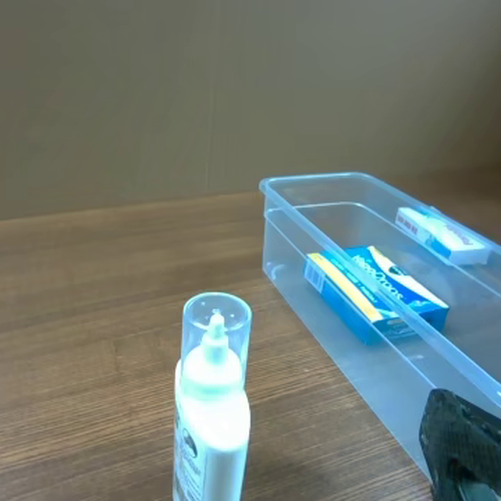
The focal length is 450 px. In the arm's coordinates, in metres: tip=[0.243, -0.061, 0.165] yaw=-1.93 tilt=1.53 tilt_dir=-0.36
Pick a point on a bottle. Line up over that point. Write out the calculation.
Bottle: pixel (216, 319)
Going straight down, the gripper lands: below the picture
Offset right in the picture ≈ 0.005 m
Offset up in the picture ≈ 0.086 m
Picture right, in the arm's axes = (cos(yaw), sin(yaw)) = (cos(-1.93), sin(-1.93)) = (-0.352, -0.936)
Picture up, in the arm's axes = (-sin(yaw), cos(yaw)) = (0.936, -0.352)
Move = offset right × picture right + offset up × picture up = 0.005 × (-0.352, -0.936) + 0.086 × (0.936, -0.352) = (0.079, -0.035) m
New position = tip + move = (0.243, -0.061) + (0.079, -0.035) = (0.322, -0.096) m
Length of the move = √(0.079² + (-0.035)²) = 0.086 m
Lined up before moving (within 0.02 m)? 0.086 ≥ 0.02, so no
